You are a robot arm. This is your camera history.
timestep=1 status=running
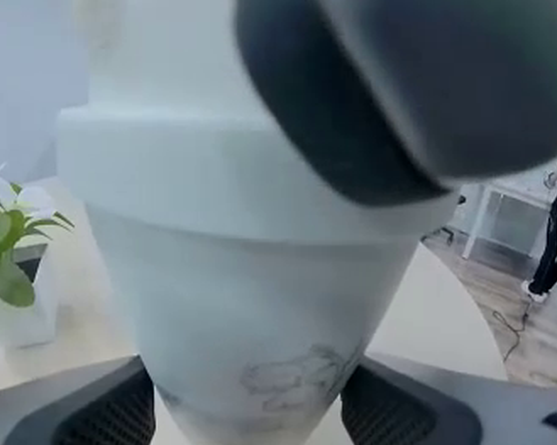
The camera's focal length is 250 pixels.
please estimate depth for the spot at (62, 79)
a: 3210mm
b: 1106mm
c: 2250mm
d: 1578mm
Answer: d
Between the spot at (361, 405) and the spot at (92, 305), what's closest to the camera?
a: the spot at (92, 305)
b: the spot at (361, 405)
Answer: b
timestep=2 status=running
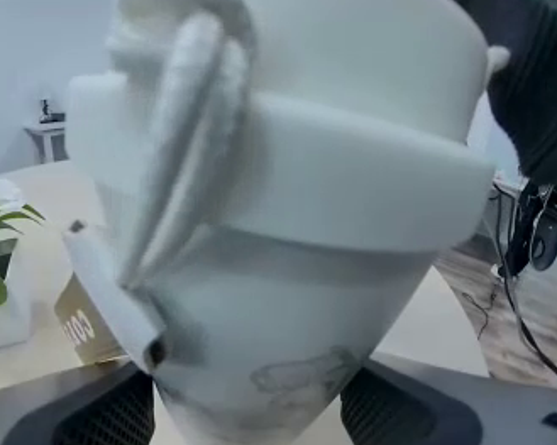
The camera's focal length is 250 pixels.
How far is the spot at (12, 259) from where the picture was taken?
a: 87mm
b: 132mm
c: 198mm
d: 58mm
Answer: b
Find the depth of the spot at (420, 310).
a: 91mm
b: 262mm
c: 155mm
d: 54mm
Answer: b
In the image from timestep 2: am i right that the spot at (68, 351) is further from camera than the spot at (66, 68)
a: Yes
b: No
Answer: b
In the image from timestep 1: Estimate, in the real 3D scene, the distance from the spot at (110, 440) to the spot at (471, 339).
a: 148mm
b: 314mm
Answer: b
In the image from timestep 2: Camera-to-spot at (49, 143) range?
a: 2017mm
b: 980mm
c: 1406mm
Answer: c
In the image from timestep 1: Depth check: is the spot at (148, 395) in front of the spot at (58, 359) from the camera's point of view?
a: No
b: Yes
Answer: b
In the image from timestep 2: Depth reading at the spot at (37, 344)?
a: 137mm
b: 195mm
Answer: a
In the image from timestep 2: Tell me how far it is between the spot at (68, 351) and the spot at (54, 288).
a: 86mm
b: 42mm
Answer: a
